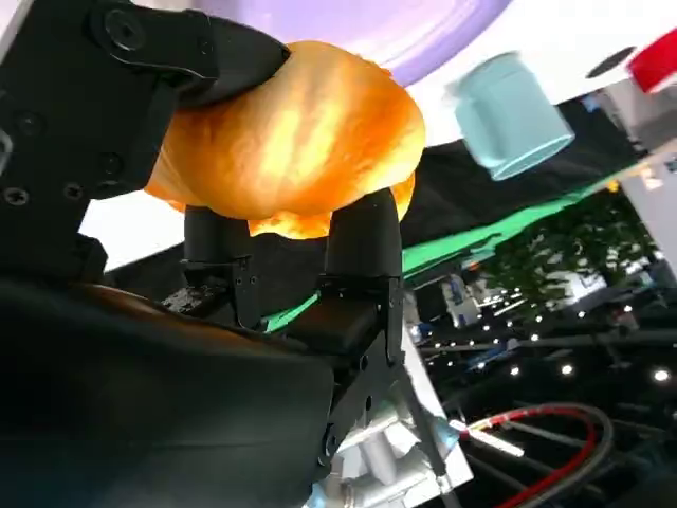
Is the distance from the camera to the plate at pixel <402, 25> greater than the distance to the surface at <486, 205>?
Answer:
no
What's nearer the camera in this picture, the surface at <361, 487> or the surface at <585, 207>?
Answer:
the surface at <361, 487>
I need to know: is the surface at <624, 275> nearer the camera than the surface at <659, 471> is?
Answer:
no
